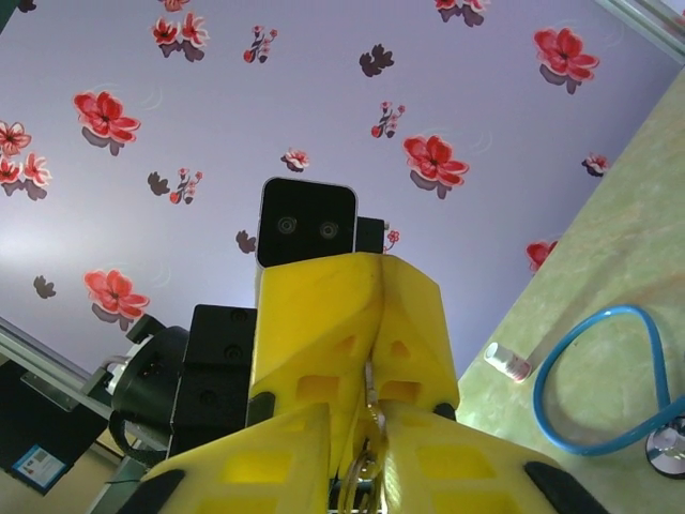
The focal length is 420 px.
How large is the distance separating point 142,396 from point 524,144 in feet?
2.26

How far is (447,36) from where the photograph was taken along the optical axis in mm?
689

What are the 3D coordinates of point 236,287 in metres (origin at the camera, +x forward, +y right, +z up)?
(0.718, -0.188, -0.051)

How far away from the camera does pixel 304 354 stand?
0.09 metres

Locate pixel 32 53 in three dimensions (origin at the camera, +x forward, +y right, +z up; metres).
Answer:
(0.690, -0.523, 0.342)

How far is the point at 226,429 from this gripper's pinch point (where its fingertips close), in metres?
0.07

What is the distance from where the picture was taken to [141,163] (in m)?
0.70

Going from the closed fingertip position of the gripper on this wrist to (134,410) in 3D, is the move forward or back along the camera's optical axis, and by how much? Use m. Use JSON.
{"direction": "forward", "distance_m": 0.115}

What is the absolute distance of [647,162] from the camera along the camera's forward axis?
54.7cm

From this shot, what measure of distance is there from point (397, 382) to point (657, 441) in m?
0.32

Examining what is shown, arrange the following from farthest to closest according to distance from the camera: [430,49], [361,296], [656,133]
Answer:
[430,49], [656,133], [361,296]

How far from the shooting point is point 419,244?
28.07 inches

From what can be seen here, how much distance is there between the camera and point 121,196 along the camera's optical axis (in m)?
0.70

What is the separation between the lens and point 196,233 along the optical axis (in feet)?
2.33

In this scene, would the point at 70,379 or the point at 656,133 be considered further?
the point at 70,379

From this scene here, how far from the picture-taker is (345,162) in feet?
2.31

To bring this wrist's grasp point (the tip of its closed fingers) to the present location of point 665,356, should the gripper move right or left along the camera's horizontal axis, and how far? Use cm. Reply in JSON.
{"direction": "right", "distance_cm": 26.8}

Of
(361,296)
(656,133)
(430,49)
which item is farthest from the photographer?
(430,49)

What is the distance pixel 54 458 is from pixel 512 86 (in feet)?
3.34

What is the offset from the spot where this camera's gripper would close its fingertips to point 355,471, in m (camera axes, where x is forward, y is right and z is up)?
(0.014, 0.001, -0.019)

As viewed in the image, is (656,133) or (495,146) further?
(495,146)

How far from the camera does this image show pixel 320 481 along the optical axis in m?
0.07

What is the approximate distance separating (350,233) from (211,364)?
0.260 ft

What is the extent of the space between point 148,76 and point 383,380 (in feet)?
2.51

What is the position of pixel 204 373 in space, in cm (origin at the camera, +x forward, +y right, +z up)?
(14.6, -4.9, -4.1)

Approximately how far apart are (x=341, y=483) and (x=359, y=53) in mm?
707
